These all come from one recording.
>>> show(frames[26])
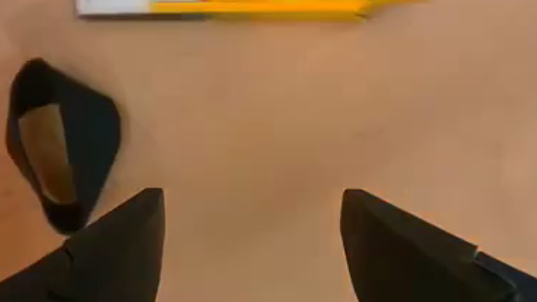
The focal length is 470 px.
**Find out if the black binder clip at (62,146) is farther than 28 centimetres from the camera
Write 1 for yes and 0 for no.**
0

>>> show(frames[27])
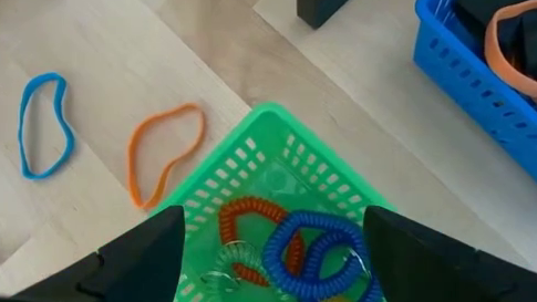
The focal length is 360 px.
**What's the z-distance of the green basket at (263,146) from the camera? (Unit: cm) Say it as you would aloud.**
Nineteen centimetres.

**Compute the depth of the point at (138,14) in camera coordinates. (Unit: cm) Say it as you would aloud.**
Twenty-four centimetres.

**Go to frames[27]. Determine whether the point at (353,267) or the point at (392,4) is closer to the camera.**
The point at (353,267).

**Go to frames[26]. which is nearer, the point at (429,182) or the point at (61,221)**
The point at (61,221).

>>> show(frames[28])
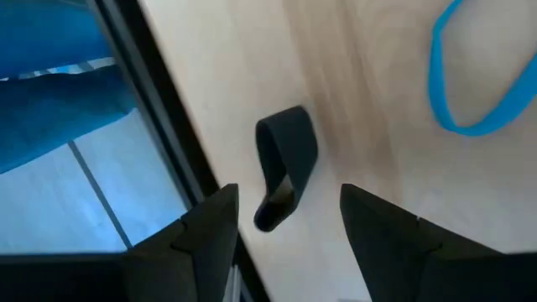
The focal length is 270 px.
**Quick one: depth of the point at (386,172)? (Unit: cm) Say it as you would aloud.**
Eleven centimetres.

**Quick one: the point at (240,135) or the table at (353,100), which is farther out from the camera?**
The point at (240,135).

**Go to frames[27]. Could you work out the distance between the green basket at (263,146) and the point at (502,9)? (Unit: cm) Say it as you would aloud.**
Thirteen centimetres.

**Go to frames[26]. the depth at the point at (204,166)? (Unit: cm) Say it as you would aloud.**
Seventeen centimetres.

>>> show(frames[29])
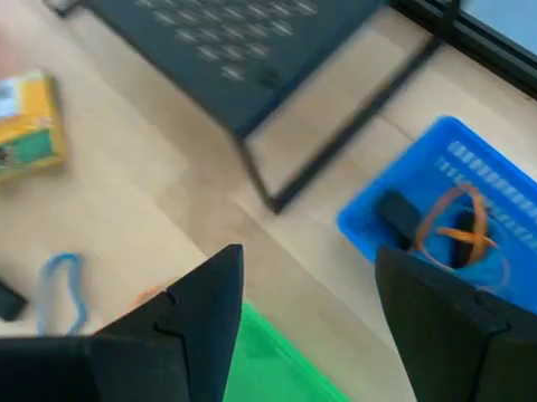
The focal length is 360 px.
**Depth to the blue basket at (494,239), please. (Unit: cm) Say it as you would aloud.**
Twenty-six centimetres.

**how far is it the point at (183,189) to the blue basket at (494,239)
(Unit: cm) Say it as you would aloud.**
Twenty-five centimetres.

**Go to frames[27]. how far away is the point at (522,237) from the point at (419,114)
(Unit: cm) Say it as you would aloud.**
Nine centimetres.

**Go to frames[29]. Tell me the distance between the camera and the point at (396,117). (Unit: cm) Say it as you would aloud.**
Thirty-one centimetres.

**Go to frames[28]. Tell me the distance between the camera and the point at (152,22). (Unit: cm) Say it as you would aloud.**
Thirteen centimetres.

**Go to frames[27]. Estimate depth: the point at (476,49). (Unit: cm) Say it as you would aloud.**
Twenty-one centimetres.

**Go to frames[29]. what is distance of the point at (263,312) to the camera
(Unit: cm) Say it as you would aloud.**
Twenty-eight centimetres.

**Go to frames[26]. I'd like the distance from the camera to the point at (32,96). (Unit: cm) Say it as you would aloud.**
Fifteen centimetres.

